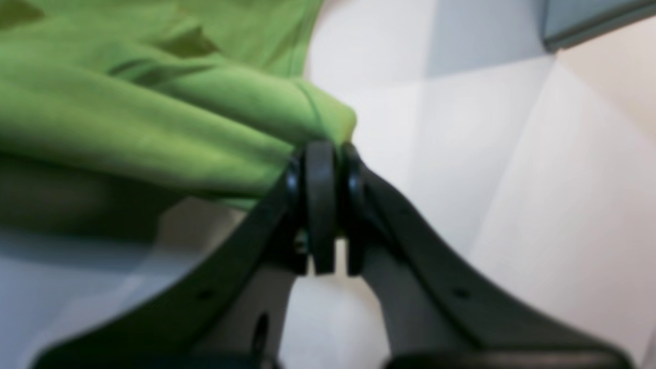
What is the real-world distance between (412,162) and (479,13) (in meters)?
0.156

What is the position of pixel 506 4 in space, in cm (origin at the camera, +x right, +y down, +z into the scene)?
(16.8, -17.0, 28.9)

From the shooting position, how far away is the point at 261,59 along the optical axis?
0.657ft

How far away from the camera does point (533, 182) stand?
29.3 centimetres

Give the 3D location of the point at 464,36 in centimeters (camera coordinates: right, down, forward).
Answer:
(11.8, -12.8, 26.7)

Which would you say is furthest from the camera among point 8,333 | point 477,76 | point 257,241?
point 477,76

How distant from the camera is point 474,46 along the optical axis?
0.271 m

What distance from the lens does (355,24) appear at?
22.8 cm

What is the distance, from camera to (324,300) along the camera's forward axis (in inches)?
8.23

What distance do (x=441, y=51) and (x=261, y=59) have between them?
15.0 cm

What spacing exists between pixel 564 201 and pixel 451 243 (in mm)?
154

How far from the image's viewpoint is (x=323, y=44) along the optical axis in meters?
0.218

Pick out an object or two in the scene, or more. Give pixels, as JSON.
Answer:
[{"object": "T-shirt", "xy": [141, 105]}]

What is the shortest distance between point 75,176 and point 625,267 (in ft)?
1.718

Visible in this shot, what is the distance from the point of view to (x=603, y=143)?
13.42 inches

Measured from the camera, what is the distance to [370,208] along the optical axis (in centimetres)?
8.9

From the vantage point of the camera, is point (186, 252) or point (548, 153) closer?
point (186, 252)
